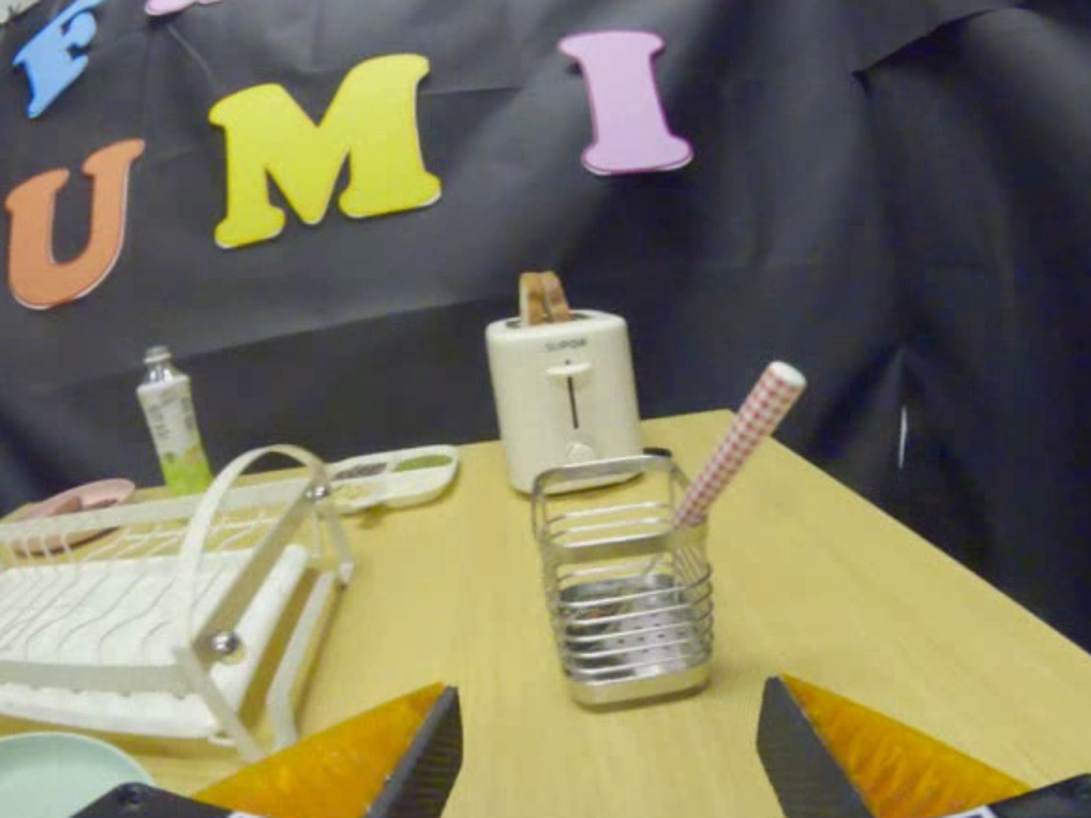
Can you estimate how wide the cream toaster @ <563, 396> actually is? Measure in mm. Something like 117 mm.
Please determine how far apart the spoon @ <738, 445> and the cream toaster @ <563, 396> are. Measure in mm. About 307 mm.
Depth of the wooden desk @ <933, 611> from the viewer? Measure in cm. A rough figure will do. About 31 cm.
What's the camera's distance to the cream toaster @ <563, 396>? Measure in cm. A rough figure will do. Approximately 50 cm.
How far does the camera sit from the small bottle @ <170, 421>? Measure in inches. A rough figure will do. It's about 21 in away.
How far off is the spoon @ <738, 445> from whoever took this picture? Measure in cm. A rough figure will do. It's roughly 21 cm from the lens.
